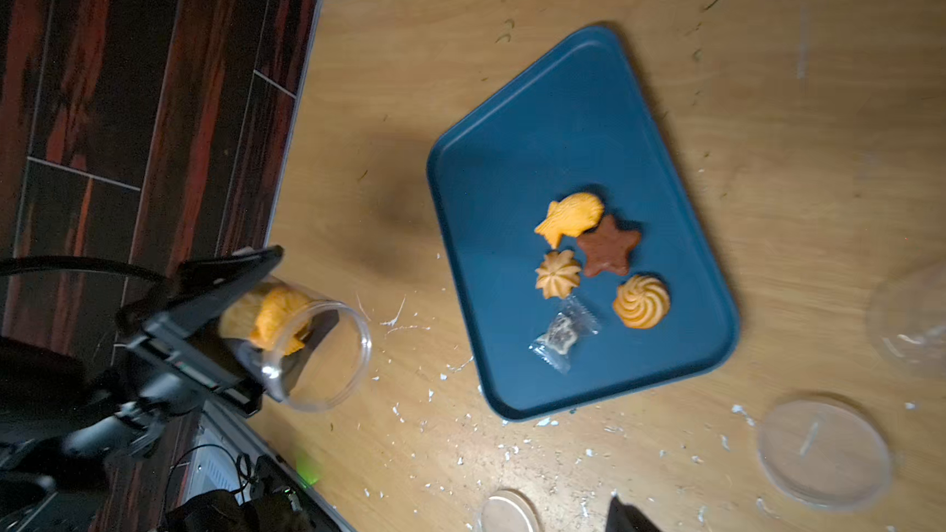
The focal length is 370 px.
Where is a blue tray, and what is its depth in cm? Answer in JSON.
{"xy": [563, 134], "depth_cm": 35.5}
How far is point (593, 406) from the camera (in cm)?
32.8
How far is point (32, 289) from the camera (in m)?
0.488
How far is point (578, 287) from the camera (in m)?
0.338
